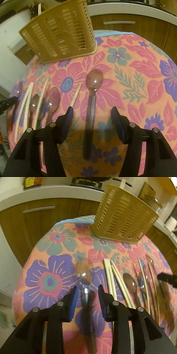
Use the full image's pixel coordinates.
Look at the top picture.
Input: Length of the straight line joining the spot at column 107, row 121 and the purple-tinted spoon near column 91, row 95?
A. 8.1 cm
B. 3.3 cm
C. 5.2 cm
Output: C
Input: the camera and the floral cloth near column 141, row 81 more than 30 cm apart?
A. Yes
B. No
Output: B
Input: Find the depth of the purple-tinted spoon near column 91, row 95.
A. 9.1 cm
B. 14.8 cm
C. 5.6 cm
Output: B
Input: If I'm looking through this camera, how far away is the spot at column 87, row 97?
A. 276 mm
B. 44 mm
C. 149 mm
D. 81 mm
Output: C
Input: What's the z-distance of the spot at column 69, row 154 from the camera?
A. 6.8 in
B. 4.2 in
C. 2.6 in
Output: B
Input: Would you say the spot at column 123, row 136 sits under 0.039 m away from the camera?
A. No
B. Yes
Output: A
